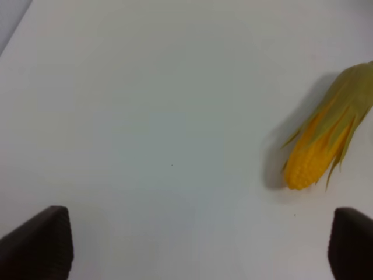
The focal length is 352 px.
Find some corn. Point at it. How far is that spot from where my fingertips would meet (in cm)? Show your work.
Where the fingertips would meet: at (199, 228), depth ≈ 12.4 cm
Corn: at (321, 146), depth ≈ 35.2 cm
Forward = object depth − fingertip depth = 35.2 − 12.4 = 22.8 cm
Right of the fingertips ≈ 12.7 cm
Down from the fingertips ≈ -2.6 cm
Distance = √(forward² + right² + down²) = √(22.8² + 12.7² + (-2.6)²) = 26.2 cm
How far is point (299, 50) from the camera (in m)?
0.469
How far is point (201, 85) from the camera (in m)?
0.449
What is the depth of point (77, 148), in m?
0.403
